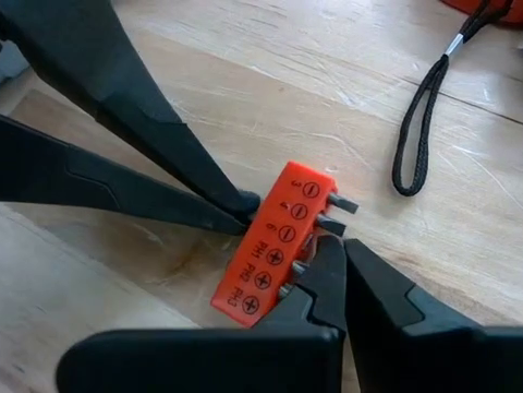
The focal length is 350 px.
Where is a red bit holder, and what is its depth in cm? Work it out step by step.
Pixel: (302, 197)
Opposite edges: (238, 321), (328, 176)
Span in pixels = √((328 − 238)² + (321 − 176)²) = 171 px
Actual span ≈ 5.0 cm
Depth = focal length × actual span / span in pixels = 350 × 5.0 / 171 = 10.2 cm
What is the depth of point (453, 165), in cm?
11.7
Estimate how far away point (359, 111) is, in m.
0.127
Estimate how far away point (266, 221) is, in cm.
10.6
